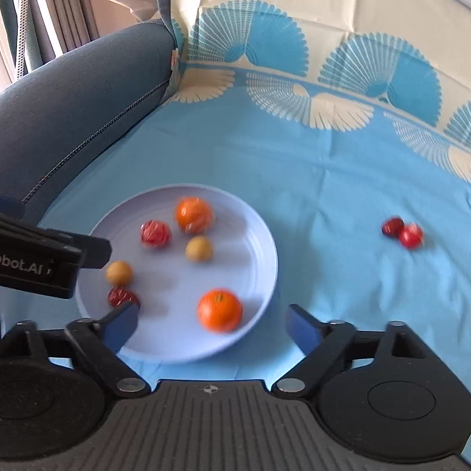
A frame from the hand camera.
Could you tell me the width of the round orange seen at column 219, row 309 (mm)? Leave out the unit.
39
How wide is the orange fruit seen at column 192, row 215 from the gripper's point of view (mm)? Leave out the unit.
42
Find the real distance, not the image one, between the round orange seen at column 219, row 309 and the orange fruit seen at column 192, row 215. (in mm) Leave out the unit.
107
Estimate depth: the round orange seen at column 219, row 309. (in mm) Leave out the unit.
219
